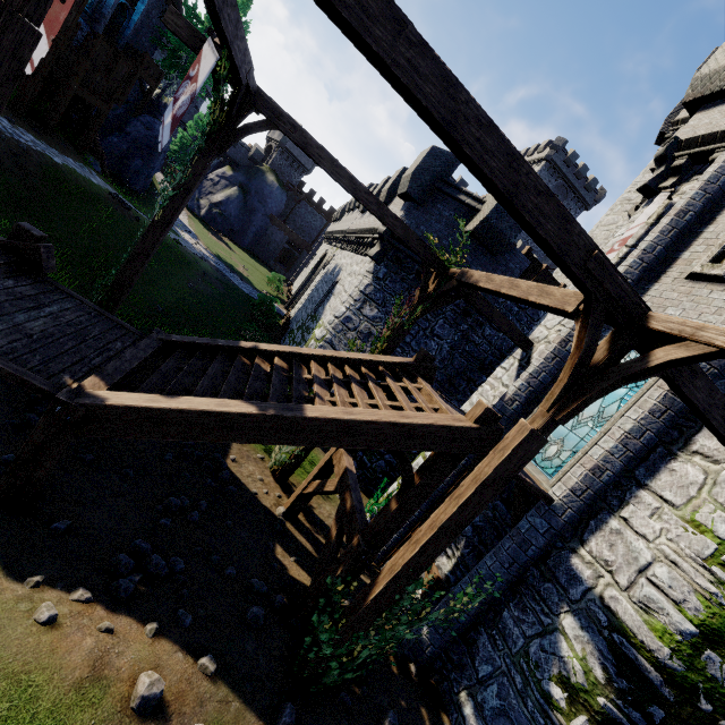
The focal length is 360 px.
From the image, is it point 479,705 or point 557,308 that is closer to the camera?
point 557,308

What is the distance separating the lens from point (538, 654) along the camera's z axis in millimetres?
6227

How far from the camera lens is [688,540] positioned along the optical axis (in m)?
5.54

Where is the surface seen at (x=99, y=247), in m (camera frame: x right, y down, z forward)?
(-9.68, -4.23, 13.32)

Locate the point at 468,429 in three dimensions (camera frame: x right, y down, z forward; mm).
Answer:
(1688, 1074, 5777)

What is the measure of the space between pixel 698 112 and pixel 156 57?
66190 millimetres

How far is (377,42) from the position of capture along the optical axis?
2.91m

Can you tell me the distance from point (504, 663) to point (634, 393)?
584cm

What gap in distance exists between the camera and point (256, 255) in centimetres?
5103

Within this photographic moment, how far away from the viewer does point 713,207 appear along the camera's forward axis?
845 cm

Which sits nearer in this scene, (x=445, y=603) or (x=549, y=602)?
(x=549, y=602)

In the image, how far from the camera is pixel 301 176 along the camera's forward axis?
176 ft

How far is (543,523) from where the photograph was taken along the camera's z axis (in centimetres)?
690

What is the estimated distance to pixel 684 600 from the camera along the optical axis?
5.27 meters

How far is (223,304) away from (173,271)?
9.83ft

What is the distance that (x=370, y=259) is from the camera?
15.7 m

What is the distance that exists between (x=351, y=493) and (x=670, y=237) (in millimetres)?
9387

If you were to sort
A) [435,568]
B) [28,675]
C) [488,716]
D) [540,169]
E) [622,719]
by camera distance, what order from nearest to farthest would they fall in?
[28,675] → [622,719] → [488,716] → [435,568] → [540,169]

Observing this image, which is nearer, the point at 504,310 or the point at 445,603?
the point at 445,603

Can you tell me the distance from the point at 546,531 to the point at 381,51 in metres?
7.69

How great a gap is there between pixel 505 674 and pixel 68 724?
21.4 ft

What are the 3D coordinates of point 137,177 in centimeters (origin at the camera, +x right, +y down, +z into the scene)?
(-1901, -1566, 3064)

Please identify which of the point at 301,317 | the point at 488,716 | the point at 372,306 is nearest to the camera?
the point at 488,716
